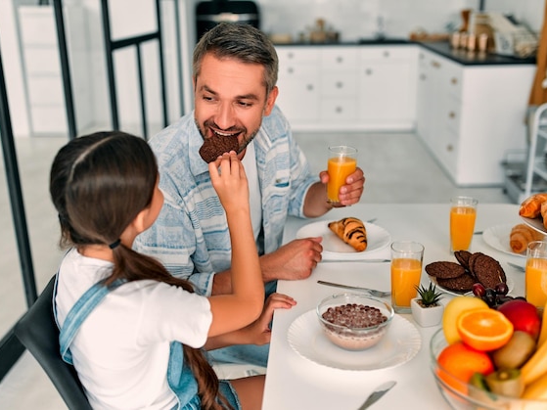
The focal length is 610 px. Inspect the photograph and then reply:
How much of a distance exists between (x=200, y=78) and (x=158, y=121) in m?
3.58

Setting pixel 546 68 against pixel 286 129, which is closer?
pixel 286 129

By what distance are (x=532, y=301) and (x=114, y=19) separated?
345 centimetres

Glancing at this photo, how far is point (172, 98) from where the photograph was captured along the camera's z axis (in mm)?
5511

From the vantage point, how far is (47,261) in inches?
115

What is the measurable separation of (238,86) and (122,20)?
2923 millimetres

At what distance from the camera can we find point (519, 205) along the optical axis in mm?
1838

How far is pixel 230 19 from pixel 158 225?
4986 mm

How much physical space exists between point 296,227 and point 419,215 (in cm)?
36

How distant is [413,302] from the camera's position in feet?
3.91

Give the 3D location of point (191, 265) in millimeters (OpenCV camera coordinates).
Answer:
(-201, 148, 1505)

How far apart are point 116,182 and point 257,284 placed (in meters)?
0.36

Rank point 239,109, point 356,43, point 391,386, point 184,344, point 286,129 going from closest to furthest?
point 391,386 < point 184,344 < point 239,109 < point 286,129 < point 356,43

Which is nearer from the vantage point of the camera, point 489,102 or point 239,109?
point 239,109

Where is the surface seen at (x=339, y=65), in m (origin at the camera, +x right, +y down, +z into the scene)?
(0.65, -1.38, 6.06)

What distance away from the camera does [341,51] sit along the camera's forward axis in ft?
19.7

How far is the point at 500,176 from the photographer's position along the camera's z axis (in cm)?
436

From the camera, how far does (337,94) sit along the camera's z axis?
6167mm

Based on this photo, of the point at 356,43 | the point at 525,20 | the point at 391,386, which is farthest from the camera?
the point at 356,43

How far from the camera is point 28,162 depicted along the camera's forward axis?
274 cm

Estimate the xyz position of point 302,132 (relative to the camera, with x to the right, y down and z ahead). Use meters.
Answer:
(0.30, -0.74, 6.25)

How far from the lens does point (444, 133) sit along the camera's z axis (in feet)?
15.9

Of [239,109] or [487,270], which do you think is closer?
[487,270]
